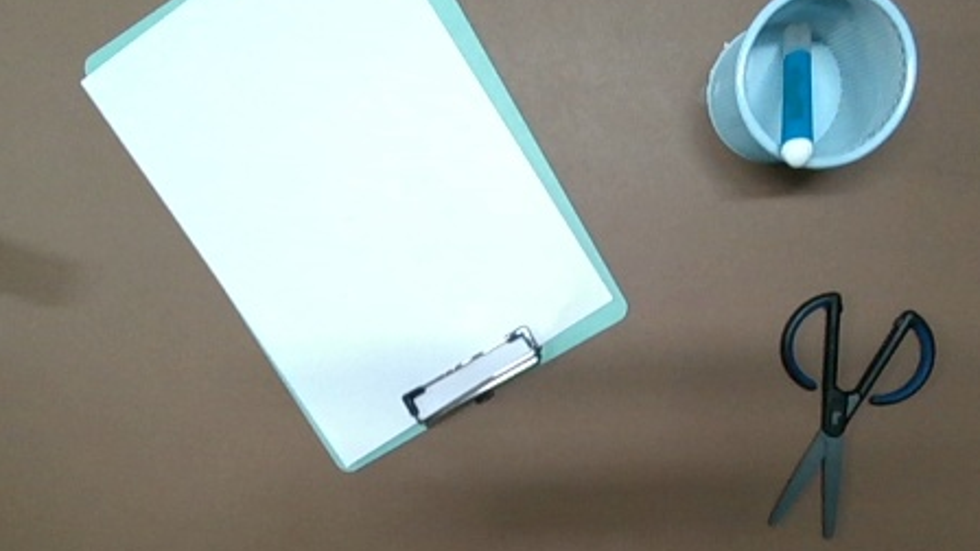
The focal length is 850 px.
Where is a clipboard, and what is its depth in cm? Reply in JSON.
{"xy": [316, 110], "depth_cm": 52.6}
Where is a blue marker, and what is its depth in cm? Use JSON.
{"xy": [797, 81], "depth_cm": 45.0}
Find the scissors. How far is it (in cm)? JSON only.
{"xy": [836, 401], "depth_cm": 55.1}
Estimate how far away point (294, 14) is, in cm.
51.5
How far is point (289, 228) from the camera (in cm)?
54.3
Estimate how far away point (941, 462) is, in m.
0.559
